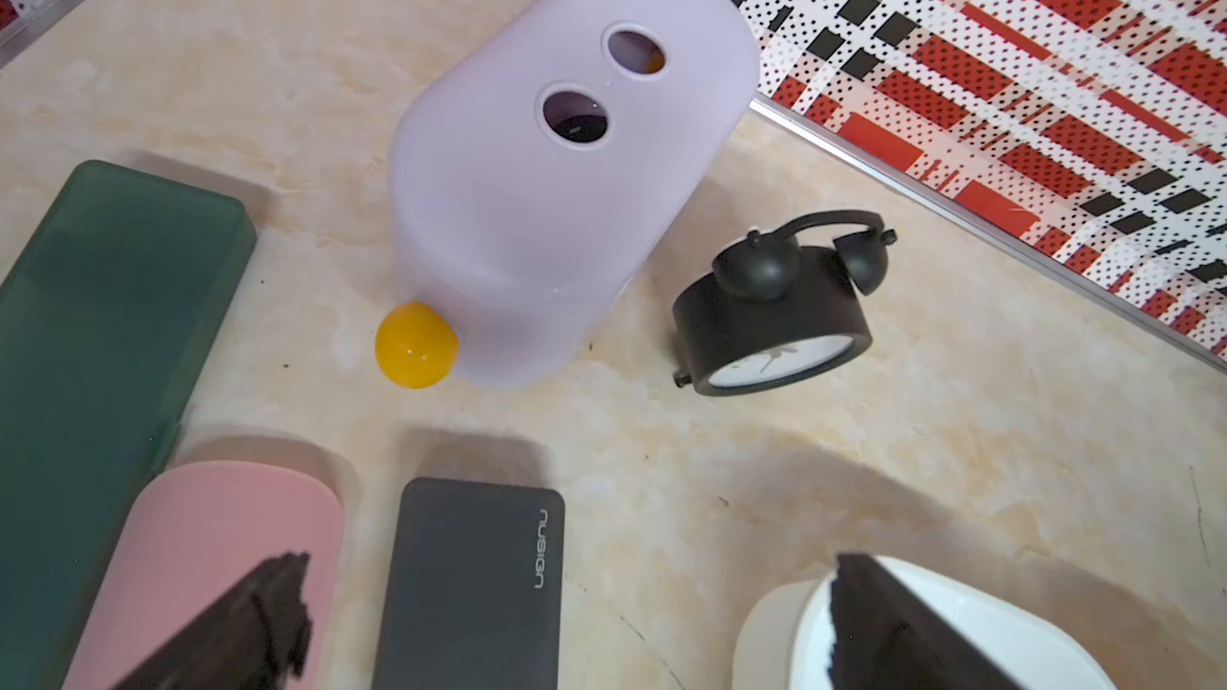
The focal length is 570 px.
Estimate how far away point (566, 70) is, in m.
0.226
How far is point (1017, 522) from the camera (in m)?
0.338
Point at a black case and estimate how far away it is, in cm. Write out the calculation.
Position in the image: (473, 639)
Edges: (380, 625), (558, 634)
Apparent span = sqrt((558 - 380)**2 + (634 - 625)**2) = 178 px
True span ~ 6.7 cm
Depth = focal length * true span / apparent span = 570 * 6.7 / 178 = 21.5 cm
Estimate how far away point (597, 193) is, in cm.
20.3
